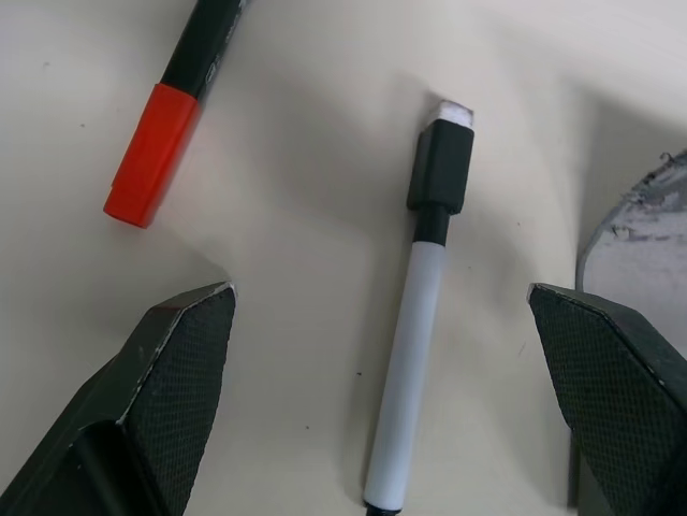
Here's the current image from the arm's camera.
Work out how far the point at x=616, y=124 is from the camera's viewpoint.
approximately 14.2 centimeters
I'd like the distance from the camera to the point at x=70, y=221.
approximately 9.3 centimeters
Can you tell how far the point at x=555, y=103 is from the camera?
approximately 13.6 centimeters
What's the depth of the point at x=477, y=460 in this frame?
approximately 11.1 centimeters
